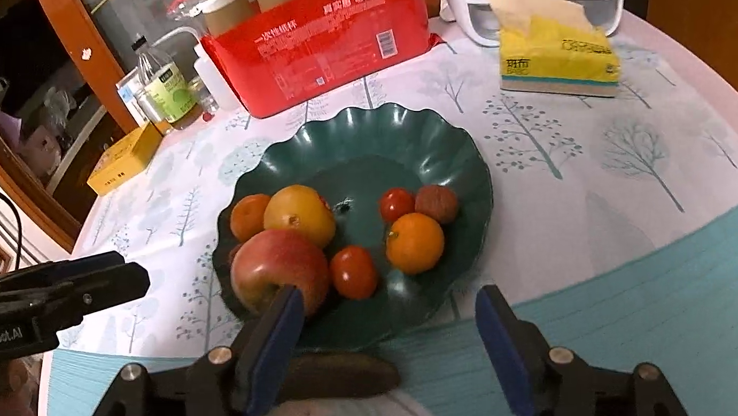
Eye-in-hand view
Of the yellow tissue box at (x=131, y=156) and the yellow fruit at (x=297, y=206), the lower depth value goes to the yellow fruit.
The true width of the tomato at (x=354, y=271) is 2.9 centimetres.
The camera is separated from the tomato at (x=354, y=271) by 20.8 centimetres.
